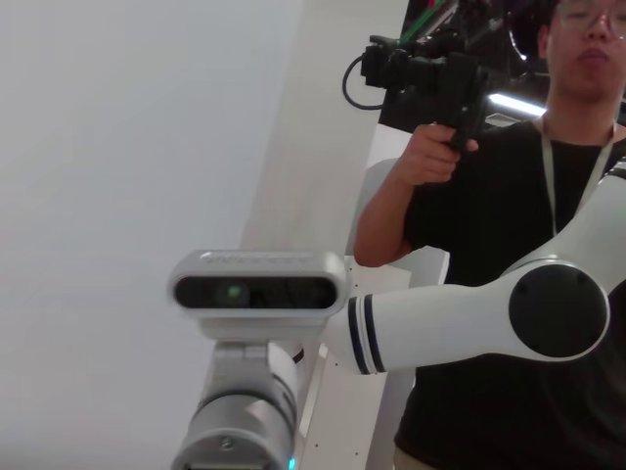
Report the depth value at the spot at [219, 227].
715 mm
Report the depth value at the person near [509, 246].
841 mm
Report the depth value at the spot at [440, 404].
888 mm
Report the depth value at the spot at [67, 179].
666 mm
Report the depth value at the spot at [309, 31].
1562 mm
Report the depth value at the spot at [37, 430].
673 mm
